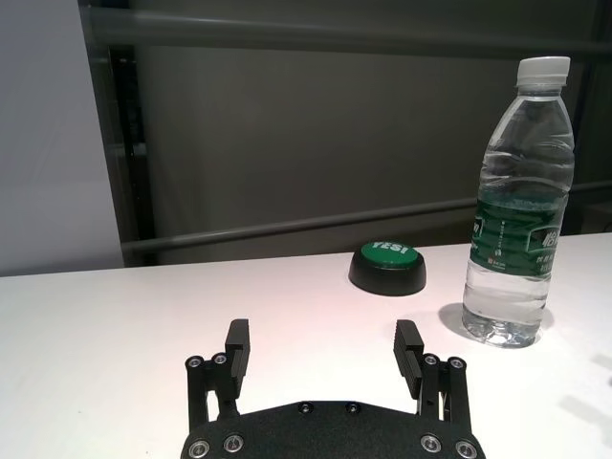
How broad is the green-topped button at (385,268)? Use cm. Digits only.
8.1
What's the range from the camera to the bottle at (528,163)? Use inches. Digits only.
10.4
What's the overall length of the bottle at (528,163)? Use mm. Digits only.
219
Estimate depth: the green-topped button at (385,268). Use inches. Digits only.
15.4
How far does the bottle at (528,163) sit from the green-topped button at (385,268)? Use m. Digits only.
0.171
